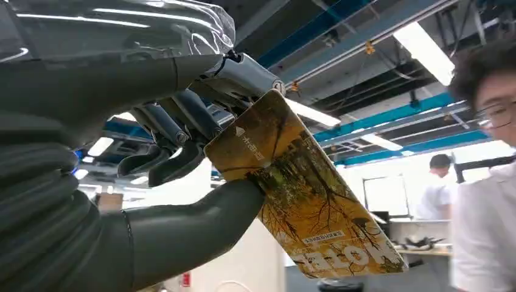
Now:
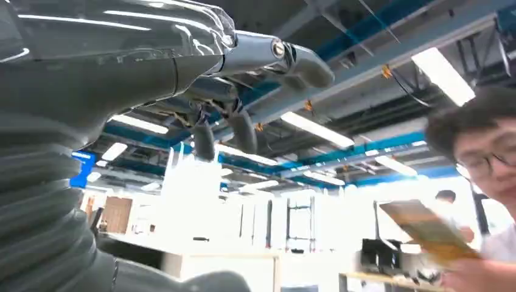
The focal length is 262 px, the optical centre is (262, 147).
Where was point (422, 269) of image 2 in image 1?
[410, 236]
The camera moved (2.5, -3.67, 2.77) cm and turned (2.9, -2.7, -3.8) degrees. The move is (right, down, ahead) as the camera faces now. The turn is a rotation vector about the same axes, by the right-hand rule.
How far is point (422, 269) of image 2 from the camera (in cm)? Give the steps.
Match in image 1: (410, 236)
Lens distortion: small
With the camera's turn undone = (410, 236) rotated by (-2.9, 2.7, 3.8) degrees = (423, 264)
Parallax in y = 264 - 269 = -5 px, too small to triangulate
Depth by eye ≈ 206.0 cm
